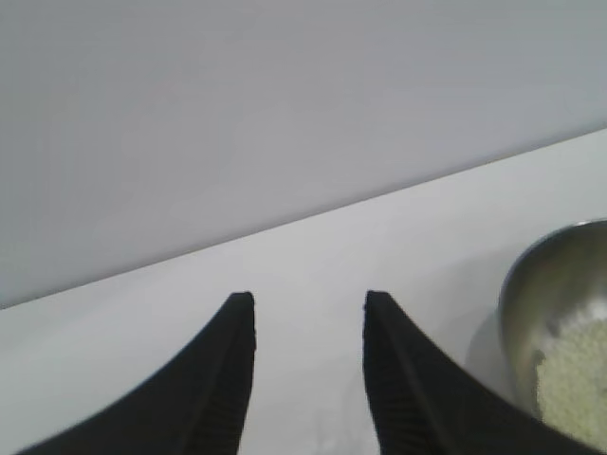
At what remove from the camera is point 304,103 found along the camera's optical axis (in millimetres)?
434

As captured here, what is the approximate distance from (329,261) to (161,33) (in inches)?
9.48

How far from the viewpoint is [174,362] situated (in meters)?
0.087

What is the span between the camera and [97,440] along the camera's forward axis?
0.062m

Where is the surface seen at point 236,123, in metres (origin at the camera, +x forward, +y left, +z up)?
(0.425, 0.063, 0.079)

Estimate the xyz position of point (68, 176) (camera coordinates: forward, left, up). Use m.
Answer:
(0.405, 0.198, 0.031)

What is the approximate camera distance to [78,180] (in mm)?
410

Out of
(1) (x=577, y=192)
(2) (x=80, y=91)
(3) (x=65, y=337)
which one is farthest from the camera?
(1) (x=577, y=192)

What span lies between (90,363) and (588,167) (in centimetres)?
52.9

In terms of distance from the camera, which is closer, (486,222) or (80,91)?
(80,91)

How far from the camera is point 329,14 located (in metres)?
0.382

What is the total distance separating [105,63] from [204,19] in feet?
0.254

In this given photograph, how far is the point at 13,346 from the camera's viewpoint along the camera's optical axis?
43.3cm

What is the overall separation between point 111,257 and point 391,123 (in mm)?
300

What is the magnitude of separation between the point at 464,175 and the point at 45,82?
1.335ft

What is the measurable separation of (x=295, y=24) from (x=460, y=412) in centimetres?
35.5

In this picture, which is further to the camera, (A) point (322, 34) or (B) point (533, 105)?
(B) point (533, 105)

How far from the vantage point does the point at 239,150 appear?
444 millimetres

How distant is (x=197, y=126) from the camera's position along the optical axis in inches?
16.31

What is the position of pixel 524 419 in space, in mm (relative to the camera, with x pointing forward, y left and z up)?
(71, -31, -29)

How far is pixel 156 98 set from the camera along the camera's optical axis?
384mm

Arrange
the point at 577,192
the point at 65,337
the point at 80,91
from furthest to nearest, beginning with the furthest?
the point at 577,192 → the point at 65,337 → the point at 80,91

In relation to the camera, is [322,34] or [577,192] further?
[577,192]
